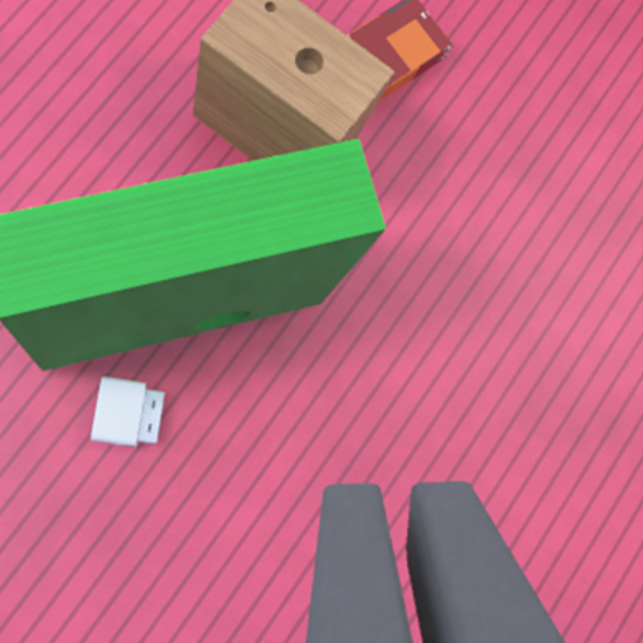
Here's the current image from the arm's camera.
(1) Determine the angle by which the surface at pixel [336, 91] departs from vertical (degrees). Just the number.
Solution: 90
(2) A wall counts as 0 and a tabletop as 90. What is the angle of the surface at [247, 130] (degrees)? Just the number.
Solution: 0
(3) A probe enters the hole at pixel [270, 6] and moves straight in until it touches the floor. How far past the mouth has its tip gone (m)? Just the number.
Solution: 0.004
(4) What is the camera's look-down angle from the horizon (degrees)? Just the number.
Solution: 74
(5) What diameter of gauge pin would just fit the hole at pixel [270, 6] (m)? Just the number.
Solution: 0.005
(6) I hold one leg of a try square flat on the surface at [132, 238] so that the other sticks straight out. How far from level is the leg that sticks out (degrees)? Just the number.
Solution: 90
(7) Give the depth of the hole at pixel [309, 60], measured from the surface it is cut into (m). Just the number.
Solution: 0.010
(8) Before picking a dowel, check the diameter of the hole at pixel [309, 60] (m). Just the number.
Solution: 0.013
